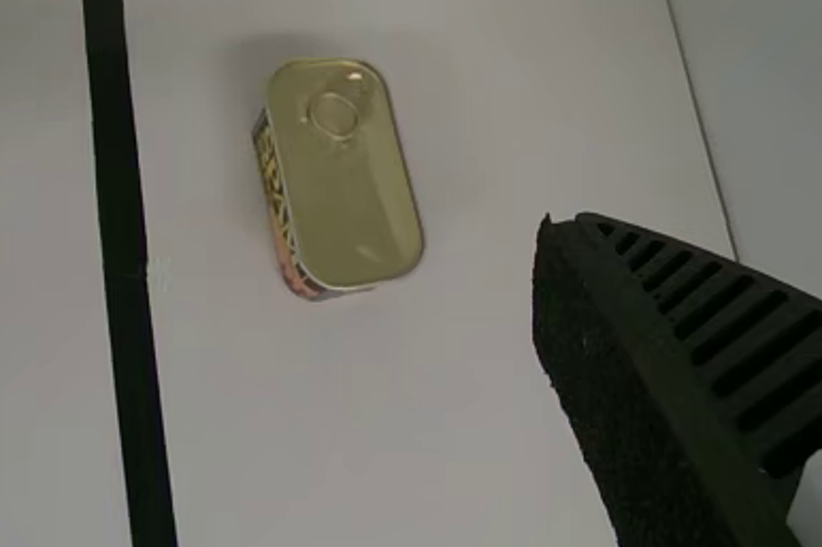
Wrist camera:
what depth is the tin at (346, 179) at 35.3 cm
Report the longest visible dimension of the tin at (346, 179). 10.2 cm
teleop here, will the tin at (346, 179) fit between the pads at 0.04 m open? no
